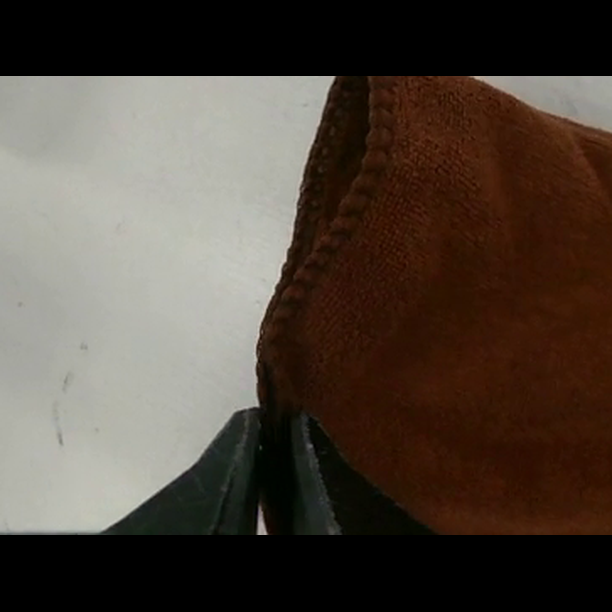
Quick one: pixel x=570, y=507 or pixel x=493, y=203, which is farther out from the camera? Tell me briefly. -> Farther: pixel x=570, y=507
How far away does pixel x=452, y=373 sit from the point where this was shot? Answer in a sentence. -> Its depth is about 177 mm.
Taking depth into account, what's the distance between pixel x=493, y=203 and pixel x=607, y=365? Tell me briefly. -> Around 59 mm.
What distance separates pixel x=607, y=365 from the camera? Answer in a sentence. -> It's about 182 mm away.
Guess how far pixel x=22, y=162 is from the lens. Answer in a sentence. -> It's about 279 mm away.
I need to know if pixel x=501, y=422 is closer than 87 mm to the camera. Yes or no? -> no
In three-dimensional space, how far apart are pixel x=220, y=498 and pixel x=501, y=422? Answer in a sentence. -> It's about 113 mm.
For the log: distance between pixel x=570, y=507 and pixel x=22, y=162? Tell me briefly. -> Close to 246 mm.
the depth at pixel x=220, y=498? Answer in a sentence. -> The camera is 91 mm from pixel x=220, y=498.
